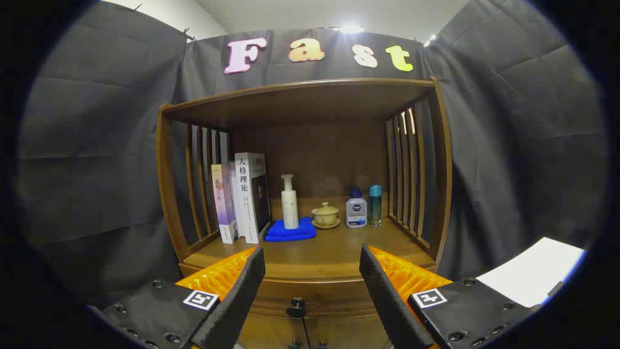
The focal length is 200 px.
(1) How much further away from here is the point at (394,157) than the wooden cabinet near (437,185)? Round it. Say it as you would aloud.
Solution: Twenty-eight centimetres.
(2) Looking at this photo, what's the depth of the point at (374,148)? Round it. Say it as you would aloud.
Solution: Sixty-three centimetres.
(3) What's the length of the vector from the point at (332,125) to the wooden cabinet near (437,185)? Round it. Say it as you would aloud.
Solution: Forty-two centimetres.
